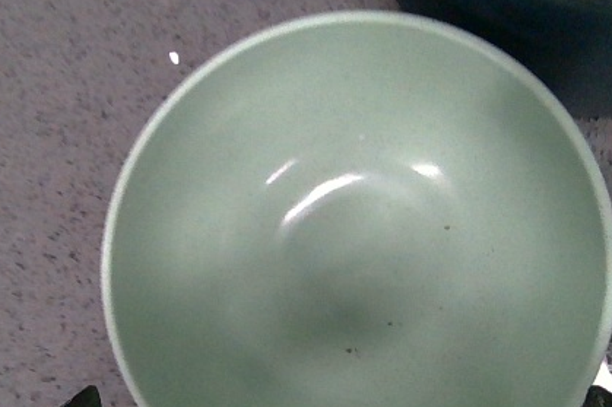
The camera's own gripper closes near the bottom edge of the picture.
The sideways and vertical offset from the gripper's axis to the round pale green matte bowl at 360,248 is 18 millimetres right and 21 millimetres down.
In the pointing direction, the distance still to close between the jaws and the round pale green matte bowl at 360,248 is 96 millimetres.
